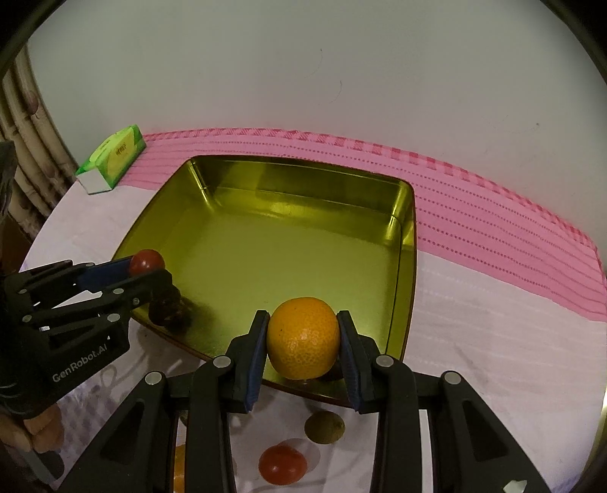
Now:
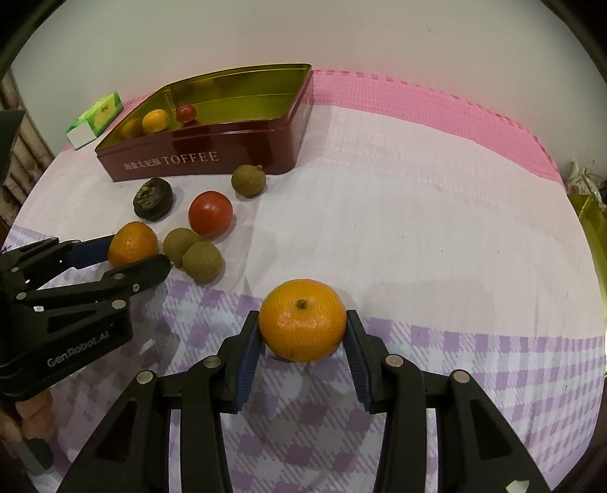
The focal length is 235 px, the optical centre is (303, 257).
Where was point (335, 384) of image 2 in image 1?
out of view
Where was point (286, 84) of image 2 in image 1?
[368, 199]
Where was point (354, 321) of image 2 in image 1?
on the gripper
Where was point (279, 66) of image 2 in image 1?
[364, 174]
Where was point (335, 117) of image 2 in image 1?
[429, 282]
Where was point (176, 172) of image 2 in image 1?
hidden
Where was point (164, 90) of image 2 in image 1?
[190, 164]
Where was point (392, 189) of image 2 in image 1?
hidden
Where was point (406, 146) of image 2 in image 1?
[494, 340]
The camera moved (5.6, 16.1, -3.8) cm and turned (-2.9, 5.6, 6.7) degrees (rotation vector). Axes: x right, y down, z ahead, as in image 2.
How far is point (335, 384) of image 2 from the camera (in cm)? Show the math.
Same point in image 1: out of view, so can't triangulate
Depth ≈ 11.1 cm
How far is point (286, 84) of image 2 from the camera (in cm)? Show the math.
Same point in image 1: (368, 199)
Lens distortion: too large to triangulate
Depth ≈ 25.2 cm
